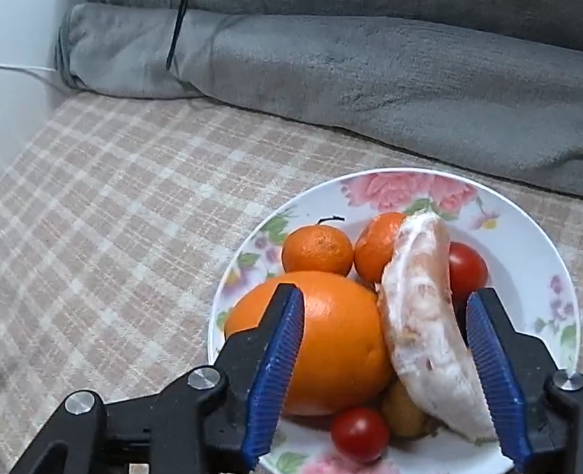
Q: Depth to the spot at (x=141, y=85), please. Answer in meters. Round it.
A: 0.41 meters
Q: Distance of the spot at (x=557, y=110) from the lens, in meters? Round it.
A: 0.22 meters
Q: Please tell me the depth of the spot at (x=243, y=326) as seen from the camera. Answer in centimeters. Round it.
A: 17 centimeters
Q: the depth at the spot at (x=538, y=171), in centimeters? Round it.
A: 23 centimeters
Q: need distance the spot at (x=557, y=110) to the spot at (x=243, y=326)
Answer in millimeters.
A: 215 millimeters
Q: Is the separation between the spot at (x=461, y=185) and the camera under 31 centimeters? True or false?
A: true
